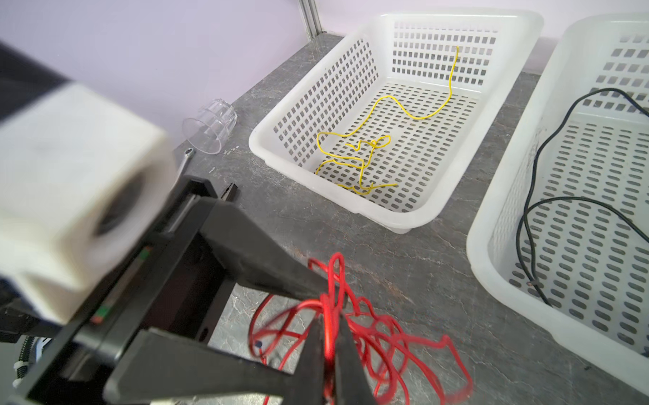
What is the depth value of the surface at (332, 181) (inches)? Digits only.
14.9
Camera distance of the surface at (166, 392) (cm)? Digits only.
8.7
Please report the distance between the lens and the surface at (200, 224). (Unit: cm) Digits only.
11.5
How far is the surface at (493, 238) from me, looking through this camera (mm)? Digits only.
192
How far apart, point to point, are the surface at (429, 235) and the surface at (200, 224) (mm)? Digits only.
264
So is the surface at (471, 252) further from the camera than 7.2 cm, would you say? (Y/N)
Y
